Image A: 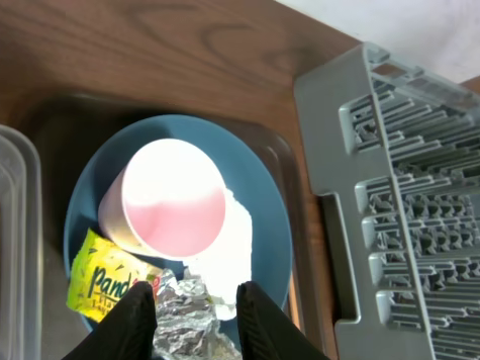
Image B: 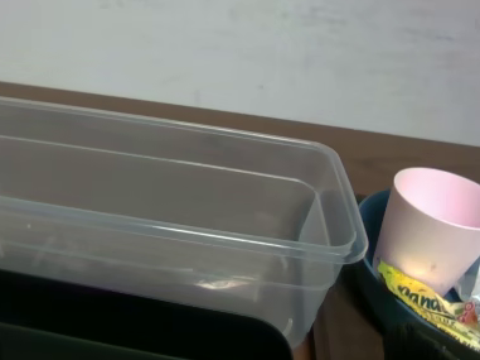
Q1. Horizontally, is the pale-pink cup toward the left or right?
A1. right

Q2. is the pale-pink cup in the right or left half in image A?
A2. left

